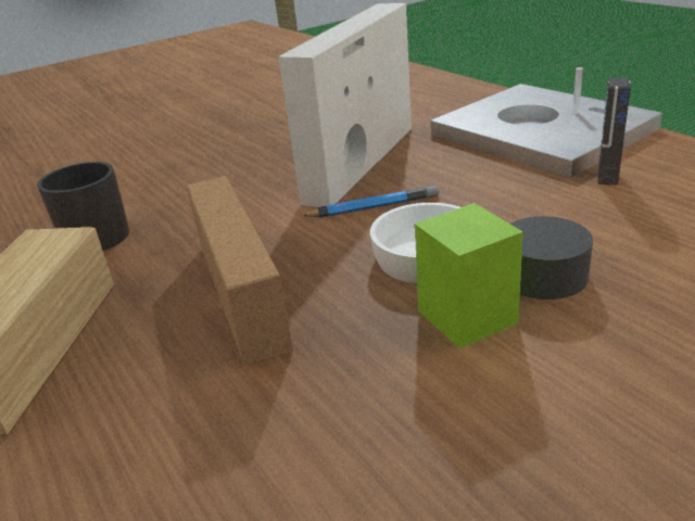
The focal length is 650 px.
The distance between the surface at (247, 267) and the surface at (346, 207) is 5.5 inches.
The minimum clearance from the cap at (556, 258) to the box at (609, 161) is 3.7 inches.
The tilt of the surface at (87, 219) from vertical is 2°.
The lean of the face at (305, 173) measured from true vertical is 0°.
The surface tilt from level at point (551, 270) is 90°.
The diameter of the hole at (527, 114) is 1.8 inches.
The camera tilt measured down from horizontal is 31°.
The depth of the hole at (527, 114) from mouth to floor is 0.4 inches.
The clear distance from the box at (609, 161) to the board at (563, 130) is 0.3 inches.
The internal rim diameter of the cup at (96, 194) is 1.6 inches.
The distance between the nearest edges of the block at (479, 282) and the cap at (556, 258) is 0.6 inches.
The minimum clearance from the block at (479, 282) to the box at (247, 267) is 2.6 inches.
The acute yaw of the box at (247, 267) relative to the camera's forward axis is 17°.
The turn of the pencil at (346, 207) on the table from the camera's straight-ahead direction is 81°.
